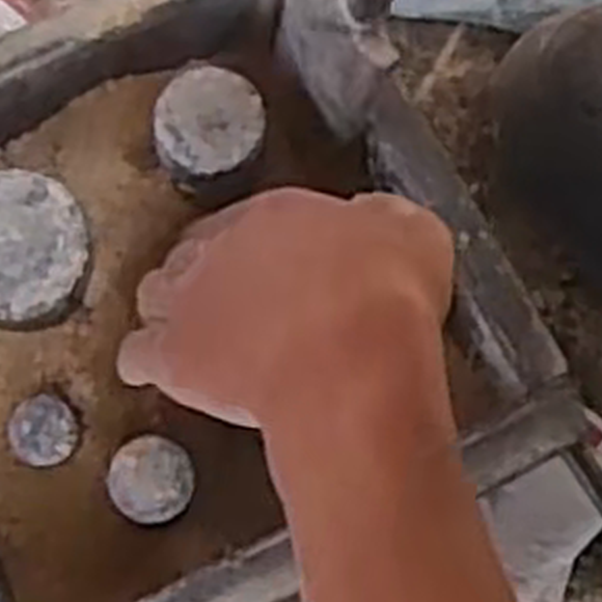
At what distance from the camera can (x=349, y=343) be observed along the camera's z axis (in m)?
0.36

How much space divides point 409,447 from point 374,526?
0.086ft

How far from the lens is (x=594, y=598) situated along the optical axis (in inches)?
23.48

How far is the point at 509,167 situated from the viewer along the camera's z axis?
0.58 m

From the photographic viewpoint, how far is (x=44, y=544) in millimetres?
490

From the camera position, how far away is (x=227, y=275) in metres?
0.40

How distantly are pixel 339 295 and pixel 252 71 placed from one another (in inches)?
8.87

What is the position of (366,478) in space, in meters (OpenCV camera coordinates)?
(0.016, 0.043, 0.322)

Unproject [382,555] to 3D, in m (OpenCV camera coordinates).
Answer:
(0.019, 0.059, 0.307)

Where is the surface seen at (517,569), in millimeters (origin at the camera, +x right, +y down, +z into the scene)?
(91, 113, 564)

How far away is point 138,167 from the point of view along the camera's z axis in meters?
0.53

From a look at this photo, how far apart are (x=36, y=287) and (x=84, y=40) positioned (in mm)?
101

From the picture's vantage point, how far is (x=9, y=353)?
1.649 ft

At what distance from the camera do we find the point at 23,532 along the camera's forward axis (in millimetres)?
490

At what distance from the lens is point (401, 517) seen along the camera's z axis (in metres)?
0.31

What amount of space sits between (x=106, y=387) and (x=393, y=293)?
166 mm
